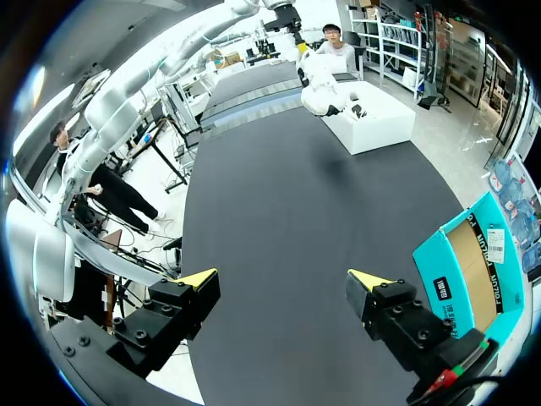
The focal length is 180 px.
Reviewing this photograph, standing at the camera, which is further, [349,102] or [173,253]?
[173,253]

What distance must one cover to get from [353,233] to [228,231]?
0.374m

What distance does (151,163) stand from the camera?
107.51 inches

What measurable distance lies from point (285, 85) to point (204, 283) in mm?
1435

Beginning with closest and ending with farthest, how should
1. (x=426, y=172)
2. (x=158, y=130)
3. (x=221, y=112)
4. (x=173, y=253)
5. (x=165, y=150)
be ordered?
1. (x=426, y=172)
2. (x=173, y=253)
3. (x=221, y=112)
4. (x=158, y=130)
5. (x=165, y=150)

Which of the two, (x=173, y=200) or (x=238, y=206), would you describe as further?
(x=173, y=200)

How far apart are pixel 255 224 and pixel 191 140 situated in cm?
179.5

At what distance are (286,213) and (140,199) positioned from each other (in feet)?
6.312

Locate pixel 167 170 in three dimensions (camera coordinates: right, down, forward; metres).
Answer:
(-1.832, -0.598, 2.346)

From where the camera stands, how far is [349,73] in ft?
3.714

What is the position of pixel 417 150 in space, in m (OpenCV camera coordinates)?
(0.541, -0.231, 0.541)

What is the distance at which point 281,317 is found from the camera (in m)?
0.373

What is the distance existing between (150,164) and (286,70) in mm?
3008

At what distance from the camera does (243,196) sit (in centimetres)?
60.3

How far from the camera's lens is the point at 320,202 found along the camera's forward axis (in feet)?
1.707

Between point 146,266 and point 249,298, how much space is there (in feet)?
3.585

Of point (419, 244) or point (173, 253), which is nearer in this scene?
point (419, 244)

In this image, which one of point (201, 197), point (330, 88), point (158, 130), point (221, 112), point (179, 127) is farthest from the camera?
point (179, 127)

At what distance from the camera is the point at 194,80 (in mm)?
3045

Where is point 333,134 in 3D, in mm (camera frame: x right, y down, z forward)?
(211, -311, 680)

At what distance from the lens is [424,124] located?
174.9 centimetres

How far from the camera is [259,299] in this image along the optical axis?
0.408m

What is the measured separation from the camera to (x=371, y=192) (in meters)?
0.497
